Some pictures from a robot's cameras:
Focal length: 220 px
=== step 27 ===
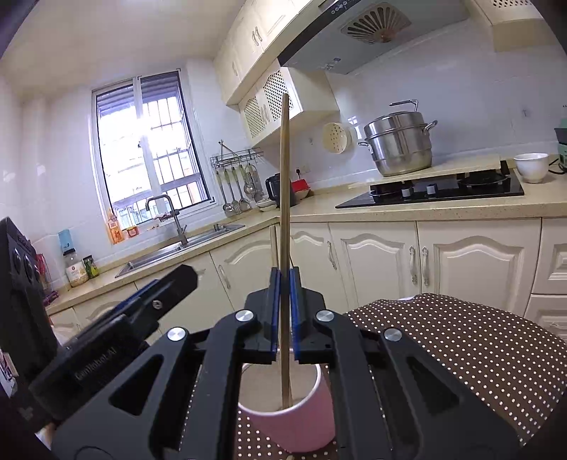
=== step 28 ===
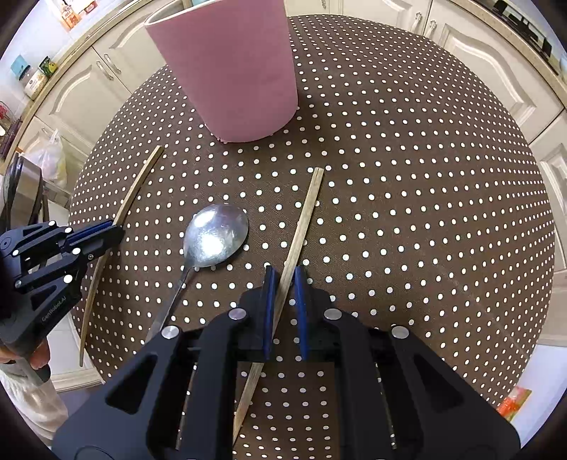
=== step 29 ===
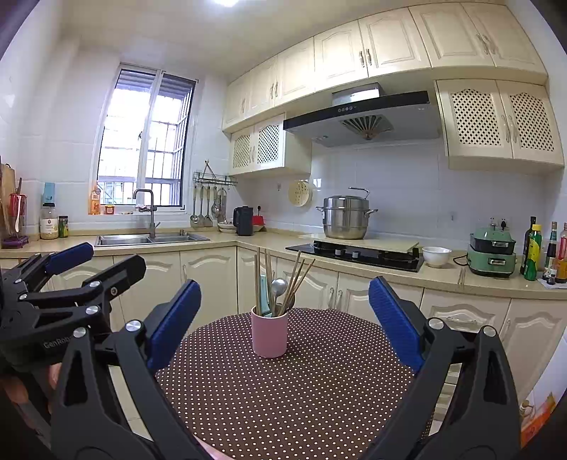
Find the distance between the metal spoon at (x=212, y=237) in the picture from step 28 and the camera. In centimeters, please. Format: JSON {"estimate_cm": 12.0}
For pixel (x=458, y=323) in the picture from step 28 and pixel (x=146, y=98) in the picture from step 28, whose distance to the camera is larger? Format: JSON {"estimate": "pixel (x=146, y=98) in the picture from step 28"}
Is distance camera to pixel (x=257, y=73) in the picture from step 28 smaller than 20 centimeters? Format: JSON {"estimate": true}
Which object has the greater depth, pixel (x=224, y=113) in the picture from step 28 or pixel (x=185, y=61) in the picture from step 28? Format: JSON {"estimate": "pixel (x=224, y=113) in the picture from step 28"}
